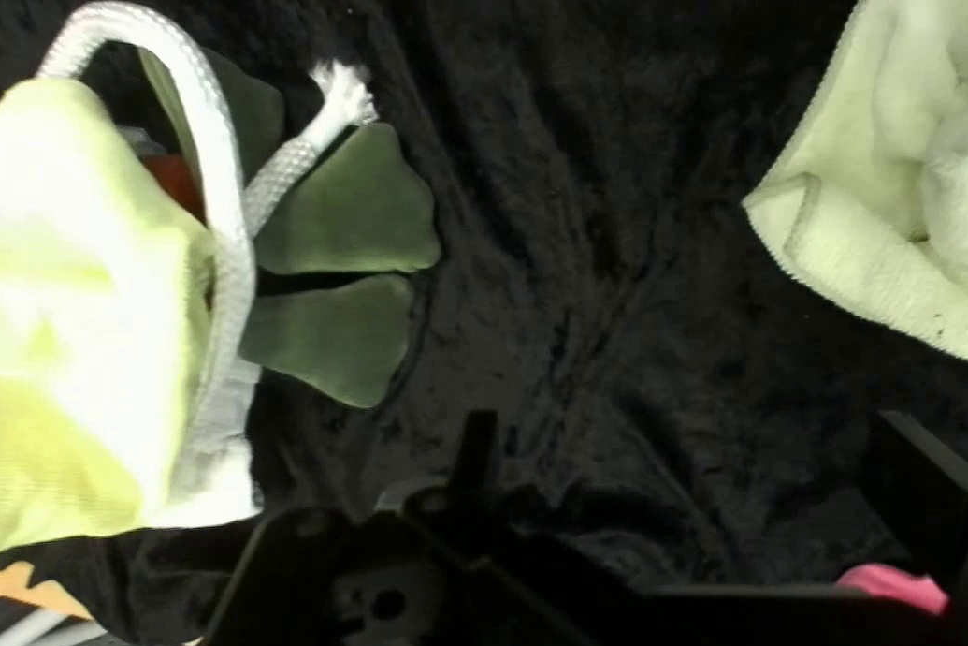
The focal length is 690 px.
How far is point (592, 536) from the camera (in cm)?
33.1
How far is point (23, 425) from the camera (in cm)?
26.6
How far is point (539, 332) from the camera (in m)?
0.316
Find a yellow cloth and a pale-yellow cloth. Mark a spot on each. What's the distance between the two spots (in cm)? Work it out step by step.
Yellow cloth: at (79, 246), depth ≈ 25.3 cm
Pale-yellow cloth: at (945, 204), depth ≈ 19.7 cm
Gap in the image plane ≈ 28.7 cm
Depth gap = 25.3 − 19.7 = 5.6 cm
Straight-line distance = √(gap in the image plane² + depth gap²) = √(28.7² + 5.6²) = 29.2 cm
